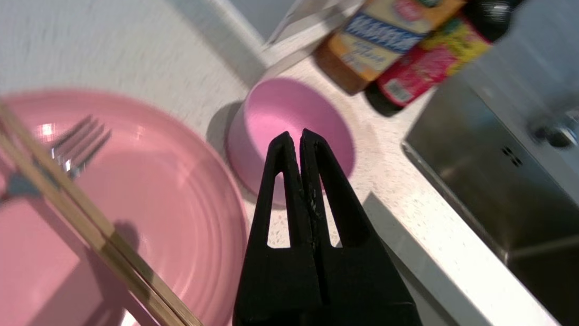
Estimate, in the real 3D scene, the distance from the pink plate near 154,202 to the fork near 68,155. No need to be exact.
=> 71 mm
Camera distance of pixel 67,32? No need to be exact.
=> 303 mm
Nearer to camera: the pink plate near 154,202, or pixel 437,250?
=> the pink plate near 154,202
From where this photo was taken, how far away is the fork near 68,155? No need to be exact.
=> 244 mm
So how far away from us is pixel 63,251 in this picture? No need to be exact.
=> 217 mm
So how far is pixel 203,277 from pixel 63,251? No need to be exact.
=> 94 mm
